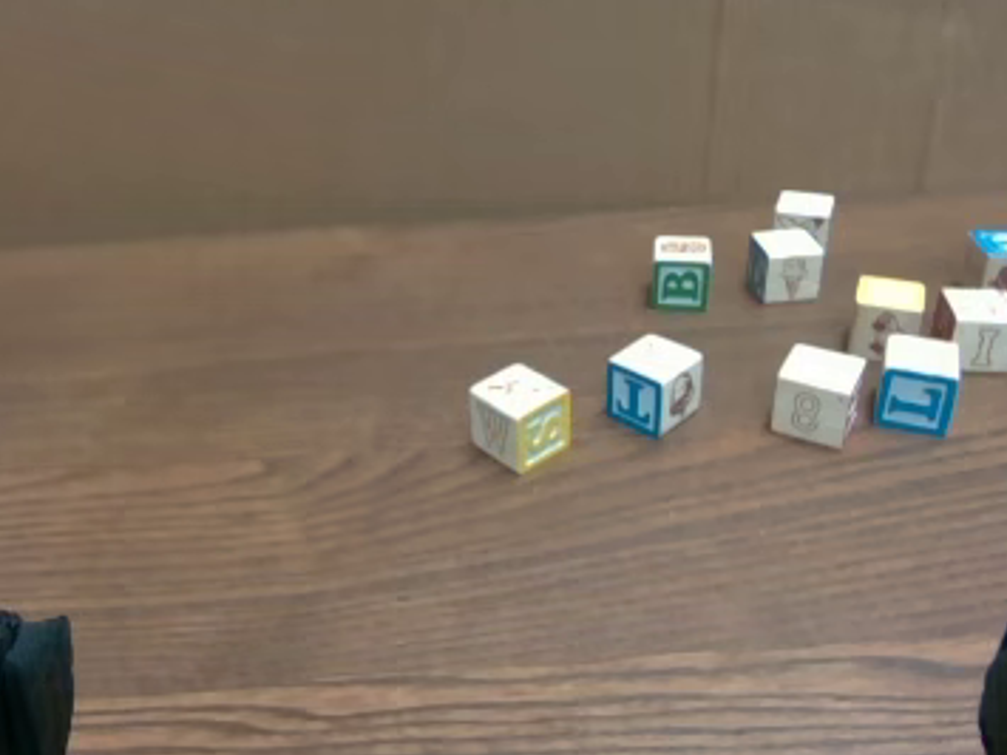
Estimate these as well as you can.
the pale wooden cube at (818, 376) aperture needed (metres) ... 0.031
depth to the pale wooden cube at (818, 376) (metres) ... 0.383
